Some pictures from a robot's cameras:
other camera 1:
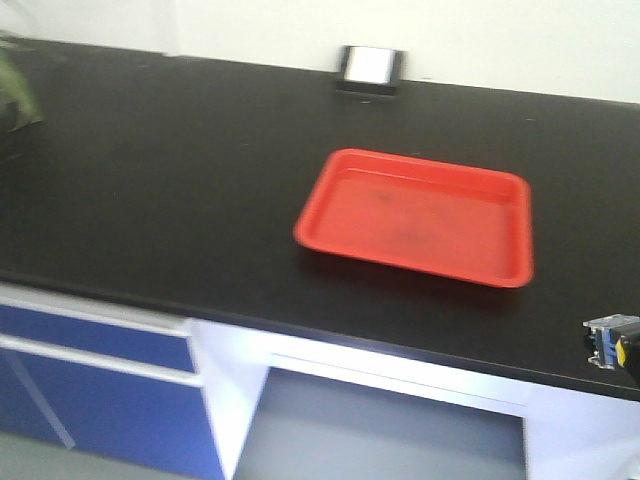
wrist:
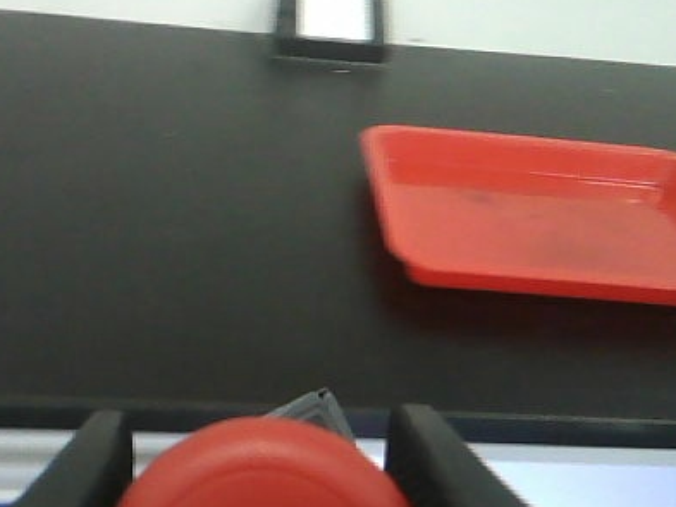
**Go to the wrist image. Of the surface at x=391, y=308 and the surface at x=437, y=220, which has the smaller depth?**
The surface at x=391, y=308

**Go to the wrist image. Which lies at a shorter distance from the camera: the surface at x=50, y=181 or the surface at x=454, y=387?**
The surface at x=454, y=387

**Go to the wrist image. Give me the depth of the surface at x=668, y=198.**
0.853 meters

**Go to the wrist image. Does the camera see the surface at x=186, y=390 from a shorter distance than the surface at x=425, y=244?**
Yes

